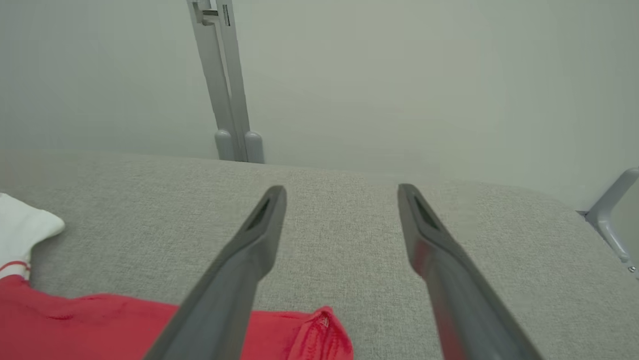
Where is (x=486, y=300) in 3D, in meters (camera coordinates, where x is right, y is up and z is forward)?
(0.038, -0.028, 0.063)

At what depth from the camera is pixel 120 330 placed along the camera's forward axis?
20.3 cm

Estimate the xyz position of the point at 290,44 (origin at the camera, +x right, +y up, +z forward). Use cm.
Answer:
(-5.5, 25.8, 52.5)

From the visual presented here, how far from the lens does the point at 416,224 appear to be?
87 mm

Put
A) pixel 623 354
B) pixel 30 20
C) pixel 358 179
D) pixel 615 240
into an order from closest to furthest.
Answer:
pixel 623 354 < pixel 358 179 < pixel 30 20 < pixel 615 240

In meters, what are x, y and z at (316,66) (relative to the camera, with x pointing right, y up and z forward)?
(-0.005, 0.225, 0.548)

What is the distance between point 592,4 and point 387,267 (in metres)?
0.584

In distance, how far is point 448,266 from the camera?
0.239ft

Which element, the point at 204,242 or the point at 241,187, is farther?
the point at 241,187

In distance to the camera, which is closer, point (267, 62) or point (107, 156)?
point (107, 156)

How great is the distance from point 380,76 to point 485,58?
0.651ft

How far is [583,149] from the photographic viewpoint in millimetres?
615

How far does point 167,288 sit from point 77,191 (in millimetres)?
184

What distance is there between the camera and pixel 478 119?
0.590m

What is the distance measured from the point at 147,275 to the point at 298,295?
128 millimetres

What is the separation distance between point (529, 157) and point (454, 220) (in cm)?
49.2

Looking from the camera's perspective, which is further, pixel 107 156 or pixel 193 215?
pixel 107 156

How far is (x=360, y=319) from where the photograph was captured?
0.732ft

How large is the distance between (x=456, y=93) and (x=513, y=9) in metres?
0.169

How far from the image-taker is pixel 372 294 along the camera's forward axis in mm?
239

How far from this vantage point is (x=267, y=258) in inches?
3.33

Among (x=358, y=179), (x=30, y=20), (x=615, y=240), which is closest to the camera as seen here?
(x=358, y=179)

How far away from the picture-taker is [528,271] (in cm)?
26.5
